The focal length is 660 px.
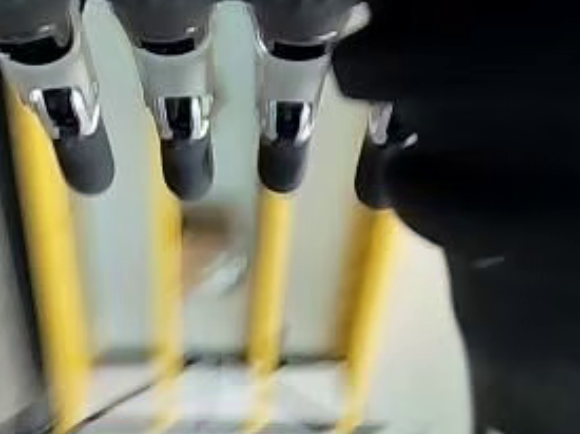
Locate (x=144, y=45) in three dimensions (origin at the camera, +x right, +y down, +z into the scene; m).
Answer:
(-0.032, -0.036, 0.152)

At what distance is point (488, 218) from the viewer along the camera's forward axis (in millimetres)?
68

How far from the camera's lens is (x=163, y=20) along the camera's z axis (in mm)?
139

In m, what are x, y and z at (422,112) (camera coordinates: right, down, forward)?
(0.012, -0.009, 0.068)

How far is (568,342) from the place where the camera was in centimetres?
7.1

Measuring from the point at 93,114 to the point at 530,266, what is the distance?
5.27 inches

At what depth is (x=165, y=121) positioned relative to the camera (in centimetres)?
17.7

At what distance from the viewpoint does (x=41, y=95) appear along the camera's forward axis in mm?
150

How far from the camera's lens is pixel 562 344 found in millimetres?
71

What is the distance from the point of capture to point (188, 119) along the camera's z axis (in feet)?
0.577

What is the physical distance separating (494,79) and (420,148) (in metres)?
0.011

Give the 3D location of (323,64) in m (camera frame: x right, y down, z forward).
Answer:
(0.006, -0.029, 0.141)

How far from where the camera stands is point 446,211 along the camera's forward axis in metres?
0.070

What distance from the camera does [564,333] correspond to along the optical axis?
70 mm
